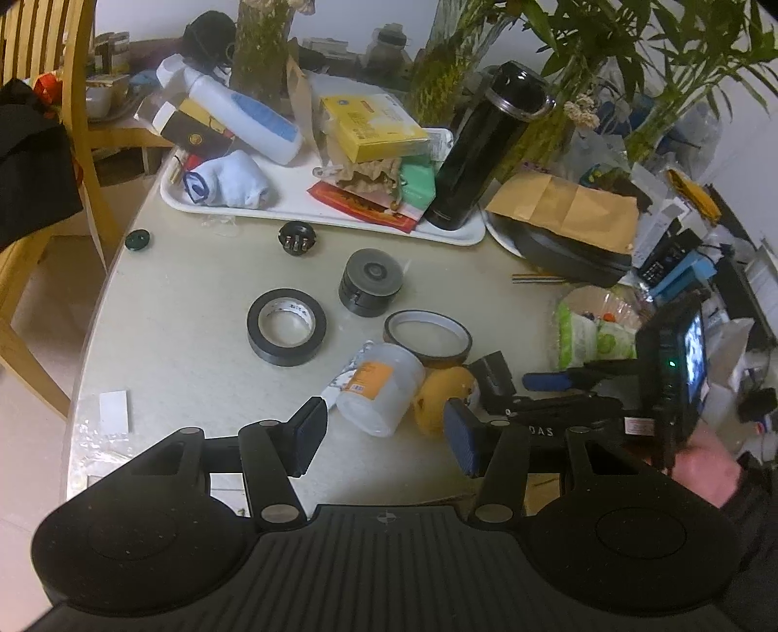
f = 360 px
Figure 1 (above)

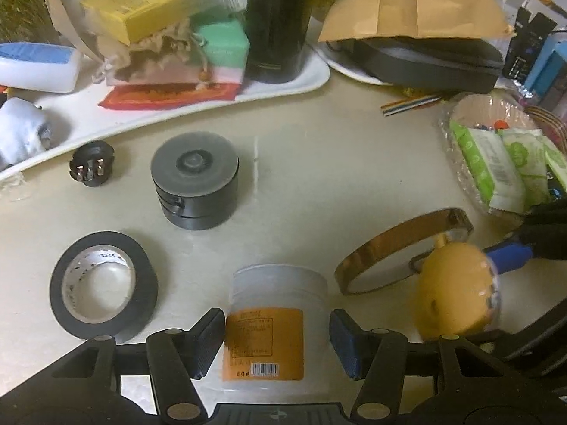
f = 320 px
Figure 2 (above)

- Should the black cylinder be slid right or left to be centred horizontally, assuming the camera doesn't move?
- right
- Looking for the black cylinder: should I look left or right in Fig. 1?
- right
